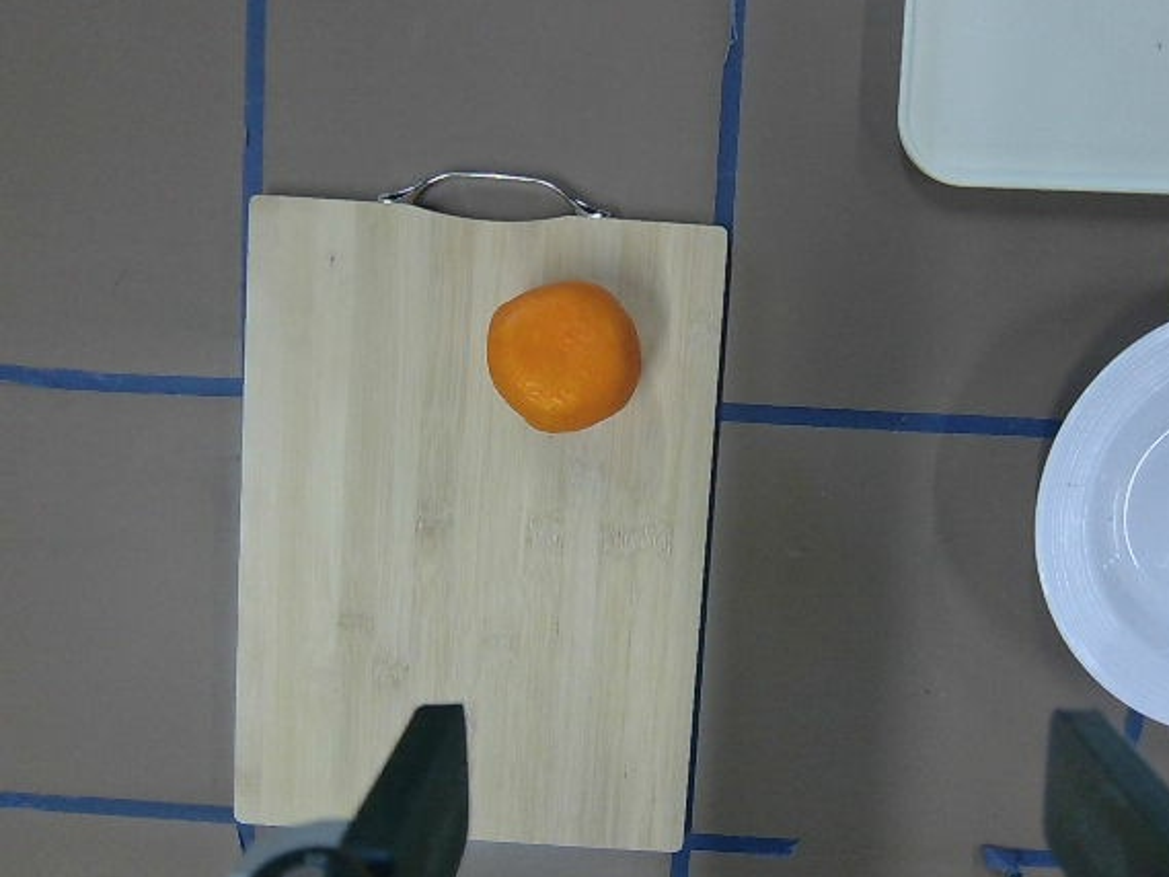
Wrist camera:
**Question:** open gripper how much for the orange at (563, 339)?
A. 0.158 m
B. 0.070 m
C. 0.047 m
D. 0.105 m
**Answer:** B.

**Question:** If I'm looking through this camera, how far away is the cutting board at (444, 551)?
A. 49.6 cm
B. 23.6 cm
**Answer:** A.

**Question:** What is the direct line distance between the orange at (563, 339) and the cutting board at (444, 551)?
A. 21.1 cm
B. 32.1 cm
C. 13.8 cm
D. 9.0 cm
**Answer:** C.

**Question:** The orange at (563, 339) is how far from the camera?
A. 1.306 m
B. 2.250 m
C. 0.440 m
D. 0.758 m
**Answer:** C.

